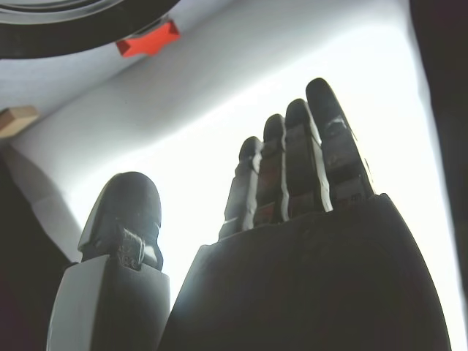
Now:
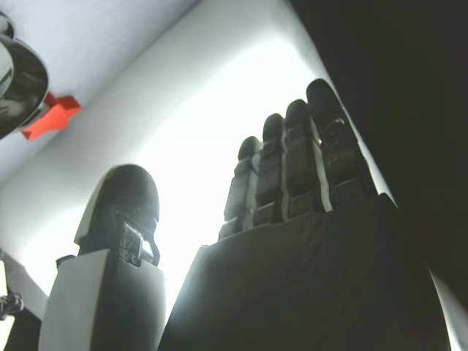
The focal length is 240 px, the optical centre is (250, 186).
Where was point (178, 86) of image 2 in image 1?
[275, 36]
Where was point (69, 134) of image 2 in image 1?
[146, 65]
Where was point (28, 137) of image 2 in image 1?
[122, 53]
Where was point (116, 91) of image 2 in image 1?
[210, 29]
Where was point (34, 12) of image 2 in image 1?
out of view
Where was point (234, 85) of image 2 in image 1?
[333, 47]
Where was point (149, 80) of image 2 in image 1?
[248, 24]
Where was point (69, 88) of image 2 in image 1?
[178, 10]
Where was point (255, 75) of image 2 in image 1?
[357, 41]
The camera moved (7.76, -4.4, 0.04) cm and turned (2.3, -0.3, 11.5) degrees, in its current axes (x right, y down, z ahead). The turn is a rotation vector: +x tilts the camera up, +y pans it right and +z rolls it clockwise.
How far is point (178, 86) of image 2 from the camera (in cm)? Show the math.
In image 1: (275, 36)
Lens distortion: small
Without the rotation = (275, 36) rotated by (-2.3, 0.3, -11.5) degrees = (247, 47)
Parallax in x = 247 - 178 = 69 px
Pixels from centre = 247 - 250 = -3 px
Depth = (focal length × move right - pixels from centre × move ahead) / parallax = (240 × 7.76 - (-3) × 0.04) / 69 = (1862.4 - (-0.12)) / 69 = 1862.52 / 69 = 27.0 cm
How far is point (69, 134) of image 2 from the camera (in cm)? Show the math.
In image 1: (146, 65)
Lens distortion: small
Without the rotation = (146, 65) rotated by (-2.3, 0.3, -11.5) degrees = (129, 99)
Parallax in x = 129 - 69 = 60 px
Pixels from centre = 129 - 250 = -121 px
Depth = (focal length × move right - pixels from centre × move ahead) / parallax = (240 × 7.76 - (-121) × 0.04) / 60 = (1862.4 - (-4.84)) / 60 = 1867.24 / 60 = 31.1 cm
